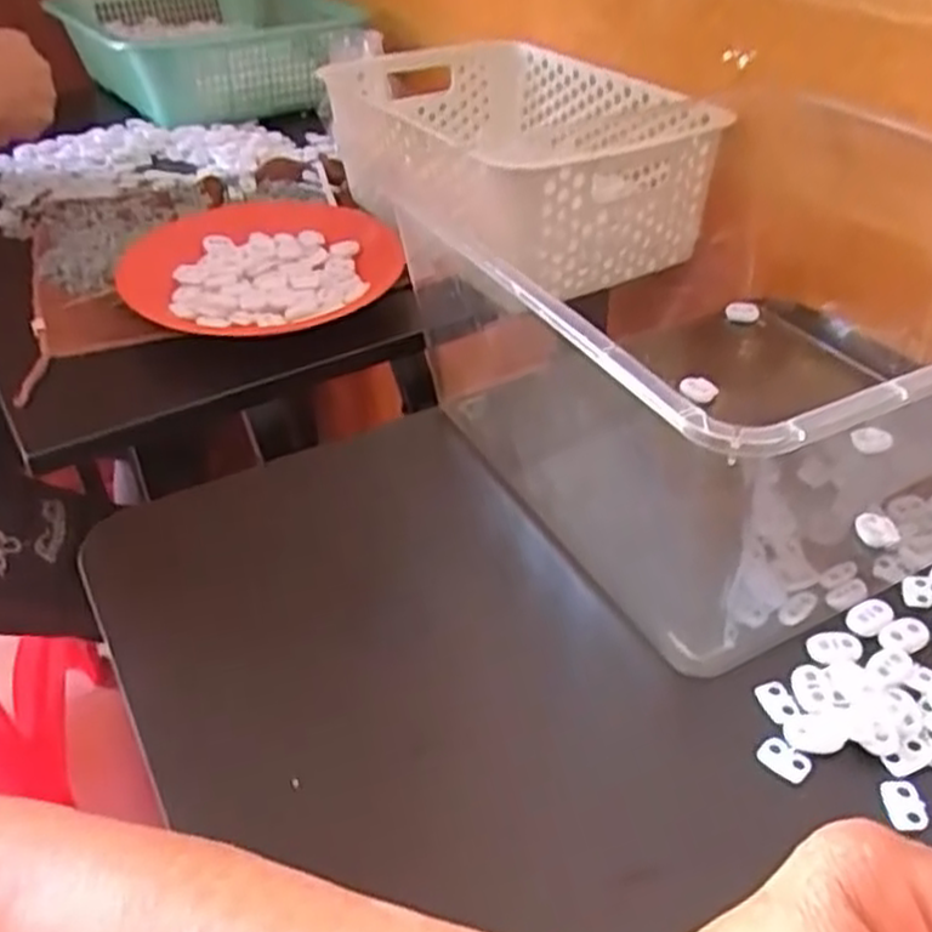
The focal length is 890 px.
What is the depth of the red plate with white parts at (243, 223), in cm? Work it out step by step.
Edge pixels: (116, 266), (406, 266)
Physical size: about 21.1 cm
Size in the image = 406 - 116 = 290 px
Depth = focal length * physical size / size in the image = 890 * 21.1 / 290 = 64.8 cm
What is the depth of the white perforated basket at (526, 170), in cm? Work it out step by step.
Edge pixels: (319, 75), (705, 204)
Physical size: about 33.2 cm
Size in the image = sqrt((705 - 319)^2 + (204 - 75)^2) = 407 px
Depth = focal length * physical size / size in the image = 890 * 33.2 / 407 = 72.6 cm
